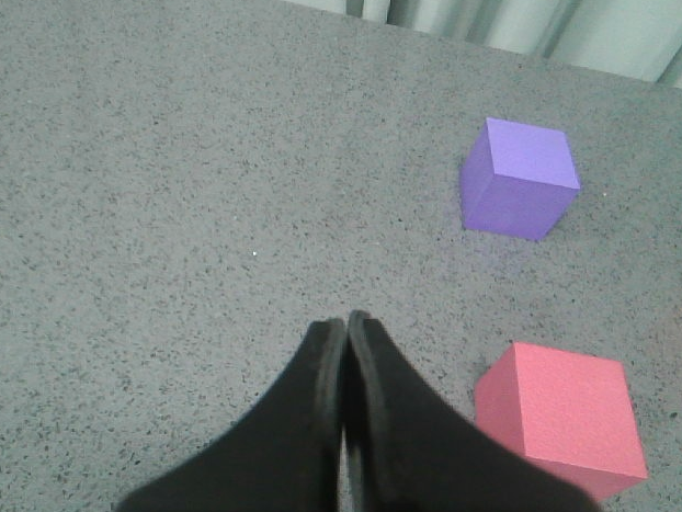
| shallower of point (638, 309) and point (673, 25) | point (638, 309) |
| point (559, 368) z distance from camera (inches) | 11.0 |
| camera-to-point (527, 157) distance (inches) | 14.8 |
